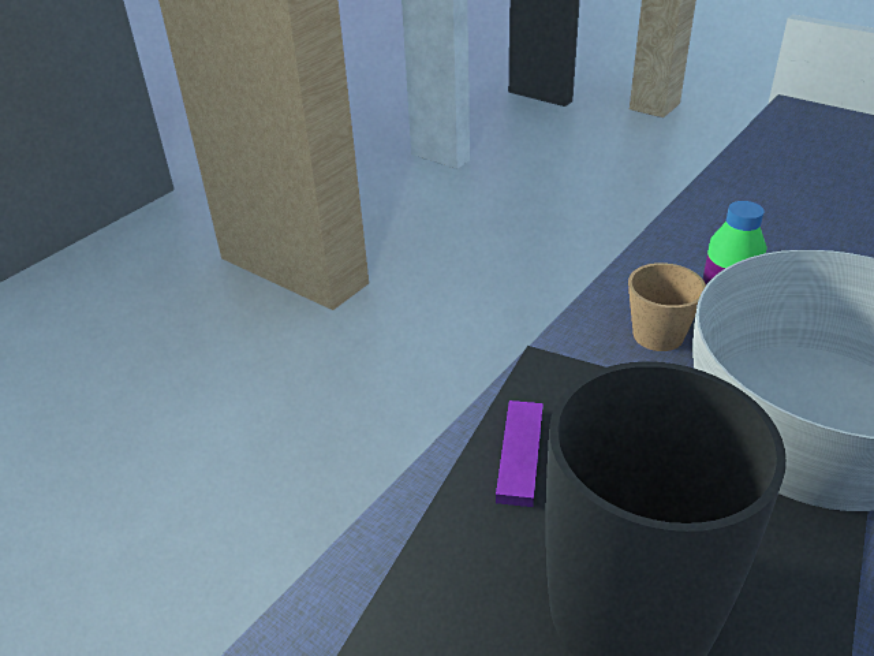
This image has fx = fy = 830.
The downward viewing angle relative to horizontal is 39 degrees.
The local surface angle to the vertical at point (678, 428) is 1 degree.
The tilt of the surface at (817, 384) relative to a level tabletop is 0 degrees.
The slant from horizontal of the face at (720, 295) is 84 degrees.
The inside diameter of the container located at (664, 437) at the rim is 0.118 m.
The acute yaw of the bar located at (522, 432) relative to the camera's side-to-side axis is 80 degrees.
